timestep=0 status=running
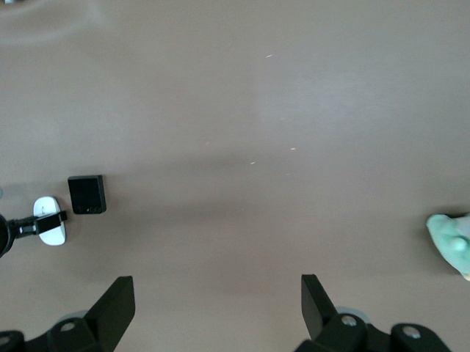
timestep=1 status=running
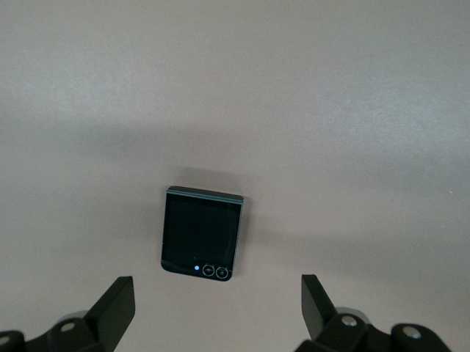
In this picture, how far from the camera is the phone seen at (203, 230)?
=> 262 mm.
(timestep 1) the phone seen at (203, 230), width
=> 69 mm.
